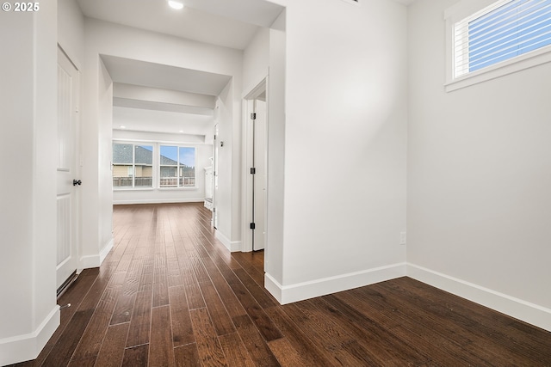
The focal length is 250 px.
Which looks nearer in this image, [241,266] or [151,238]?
[241,266]

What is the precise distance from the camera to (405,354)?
4.54 ft

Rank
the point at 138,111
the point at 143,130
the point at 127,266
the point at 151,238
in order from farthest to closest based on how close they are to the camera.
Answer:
the point at 143,130 → the point at 138,111 → the point at 151,238 → the point at 127,266

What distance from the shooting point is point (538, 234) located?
1.67 metres

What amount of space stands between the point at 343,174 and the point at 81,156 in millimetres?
2740

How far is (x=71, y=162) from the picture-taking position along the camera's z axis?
2406mm

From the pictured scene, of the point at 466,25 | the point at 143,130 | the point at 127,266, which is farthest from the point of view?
the point at 143,130

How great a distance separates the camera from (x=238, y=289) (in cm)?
222

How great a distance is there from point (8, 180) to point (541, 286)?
325cm

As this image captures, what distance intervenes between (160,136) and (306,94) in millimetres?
8495

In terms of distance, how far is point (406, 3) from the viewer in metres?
2.50

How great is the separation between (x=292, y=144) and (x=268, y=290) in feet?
4.23

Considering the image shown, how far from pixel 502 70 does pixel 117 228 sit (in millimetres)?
5792

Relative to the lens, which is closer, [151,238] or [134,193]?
[151,238]

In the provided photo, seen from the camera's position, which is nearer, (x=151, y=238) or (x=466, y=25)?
(x=466, y=25)

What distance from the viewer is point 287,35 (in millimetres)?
1960

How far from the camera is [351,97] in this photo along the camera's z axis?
2.24 meters

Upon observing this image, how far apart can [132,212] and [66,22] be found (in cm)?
548

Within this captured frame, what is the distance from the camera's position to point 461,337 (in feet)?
5.05

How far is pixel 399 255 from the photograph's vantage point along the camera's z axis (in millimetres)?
2539

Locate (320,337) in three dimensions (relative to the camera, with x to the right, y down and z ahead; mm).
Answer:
(281, 958, 1540)

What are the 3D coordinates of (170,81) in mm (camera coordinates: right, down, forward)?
(-1488, -1457, 3523)

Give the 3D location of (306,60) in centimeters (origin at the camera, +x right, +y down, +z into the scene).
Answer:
(26, -101, 204)
